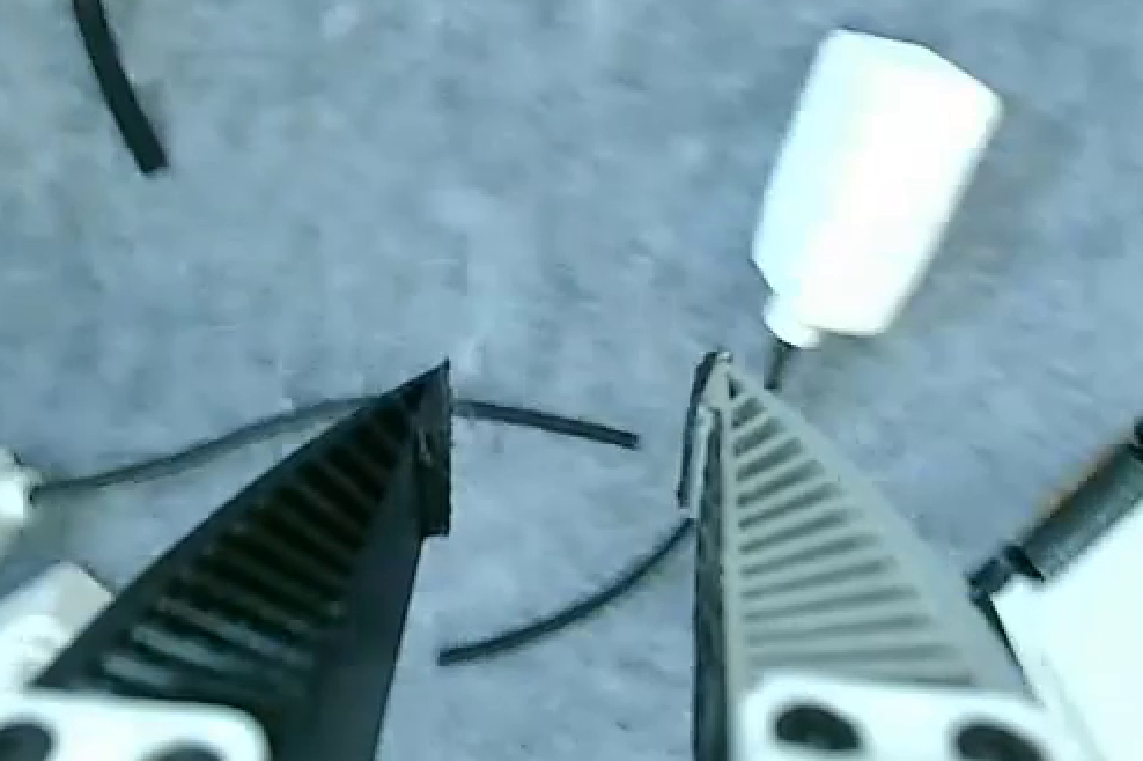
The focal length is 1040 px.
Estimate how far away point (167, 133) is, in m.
0.195
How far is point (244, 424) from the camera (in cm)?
22.5
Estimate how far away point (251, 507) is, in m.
0.101
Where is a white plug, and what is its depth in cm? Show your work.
Pixel: (871, 202)
Edge pixels: (779, 157), (943, 237)
Span in the image = sqrt((943 - 779)^2 + (237 - 157)^2) = 182 px
Physical span: about 3.2 cm
Depth = focal length * physical span / span in the image = 1040 * 3.2 / 182 = 18.3 cm
